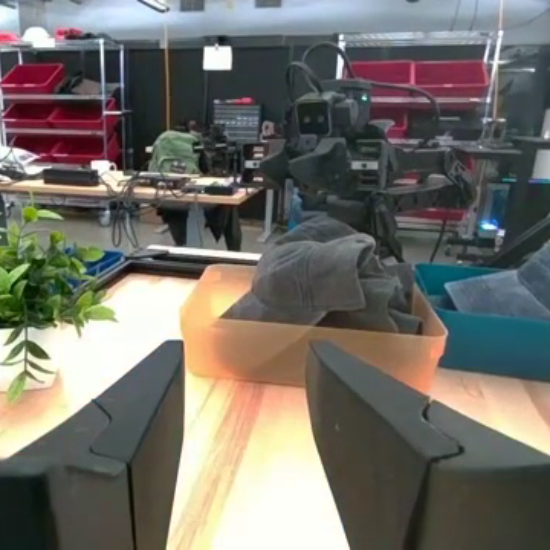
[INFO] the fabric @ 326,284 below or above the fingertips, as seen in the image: above
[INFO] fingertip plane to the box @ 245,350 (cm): 33.6
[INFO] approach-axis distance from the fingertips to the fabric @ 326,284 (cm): 33.2
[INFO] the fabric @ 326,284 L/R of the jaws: right
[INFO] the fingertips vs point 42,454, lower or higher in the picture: higher
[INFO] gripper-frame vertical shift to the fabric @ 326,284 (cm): down: 10.5
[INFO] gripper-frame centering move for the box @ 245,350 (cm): right: 3.0 / down: 17.5
